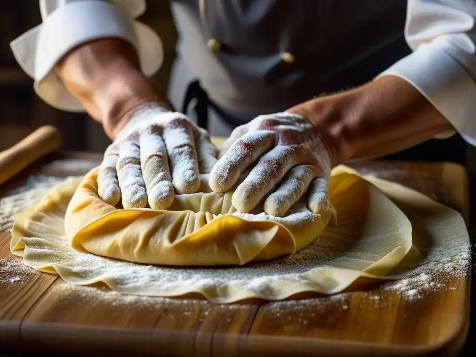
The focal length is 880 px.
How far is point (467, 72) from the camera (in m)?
0.87
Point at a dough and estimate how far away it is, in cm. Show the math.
Location: (283, 276)
Edges: (14, 250), (467, 236)
Span in the image = sqrt((467 - 14)^2 + (250 - 236)^2) = 453 px
True span ≈ 38.0 cm
Depth = focal length * true span / span in the image = 880 * 38.0 / 453 = 73.8 cm
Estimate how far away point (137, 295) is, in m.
0.68
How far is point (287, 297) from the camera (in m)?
0.67
